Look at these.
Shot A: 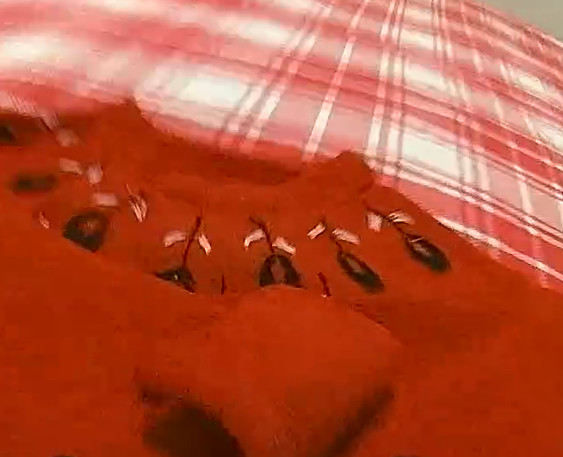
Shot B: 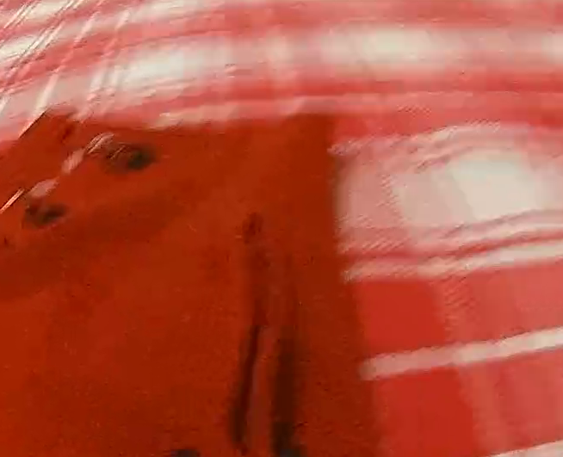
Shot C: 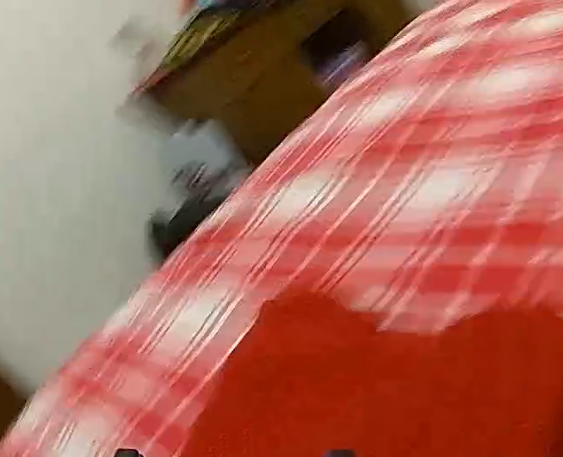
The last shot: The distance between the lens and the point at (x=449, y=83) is 54.1 cm.
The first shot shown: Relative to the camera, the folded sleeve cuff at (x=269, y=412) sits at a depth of 14.9 cm.
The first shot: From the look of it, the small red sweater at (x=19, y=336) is 18.0 cm from the camera.
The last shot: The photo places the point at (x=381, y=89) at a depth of 66.9 cm.
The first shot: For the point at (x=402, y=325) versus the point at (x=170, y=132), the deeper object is the point at (x=170, y=132).
